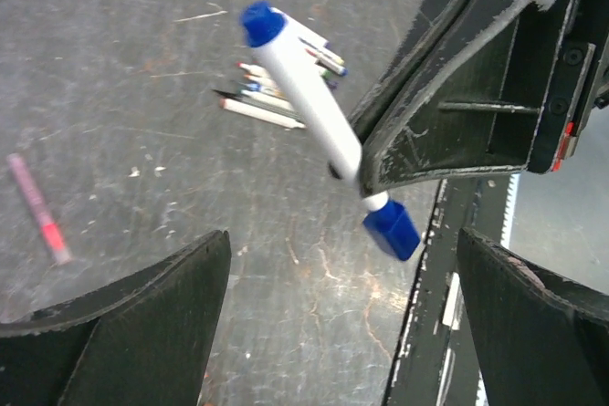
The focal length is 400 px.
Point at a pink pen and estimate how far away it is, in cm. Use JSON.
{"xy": [51, 233], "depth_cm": 37.1}
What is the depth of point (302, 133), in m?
0.51
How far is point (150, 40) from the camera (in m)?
0.48
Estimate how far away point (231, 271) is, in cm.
42.6
